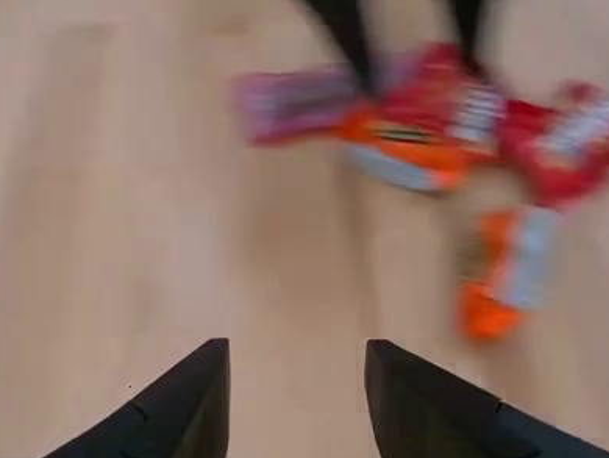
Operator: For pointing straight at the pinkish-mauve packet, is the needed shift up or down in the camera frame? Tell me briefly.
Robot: I'd say up.
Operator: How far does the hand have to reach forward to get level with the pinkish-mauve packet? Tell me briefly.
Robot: About 23.1 cm.
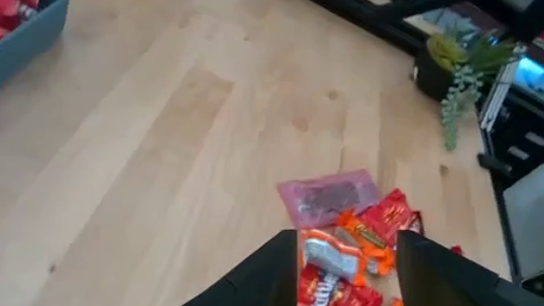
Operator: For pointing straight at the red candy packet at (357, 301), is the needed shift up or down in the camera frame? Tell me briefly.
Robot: I'd say down.
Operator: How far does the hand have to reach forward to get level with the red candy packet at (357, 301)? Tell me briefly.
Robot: About 17.0 cm.
